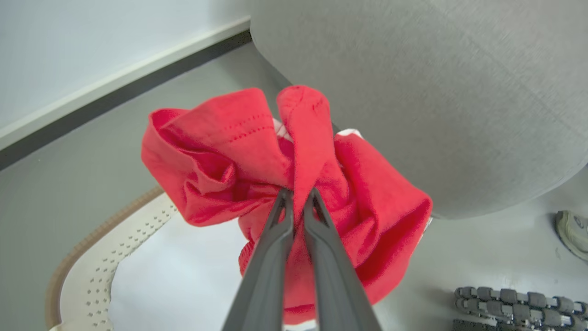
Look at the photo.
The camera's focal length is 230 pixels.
depth of the cream basket @ (92, 257) = 26.0 cm
proximity winner point (500, 236) vs point (215, 266) = Point (215, 266)
greater camera distance (point (75, 119), point (545, 129)) = Point (75, 119)
d(point (500, 236), the cream basket @ (92, 257)) = 79.3 cm
point (212, 34) depth = 50.8 cm
more distant of point (449, 52) / point (331, 25) = Point (331, 25)
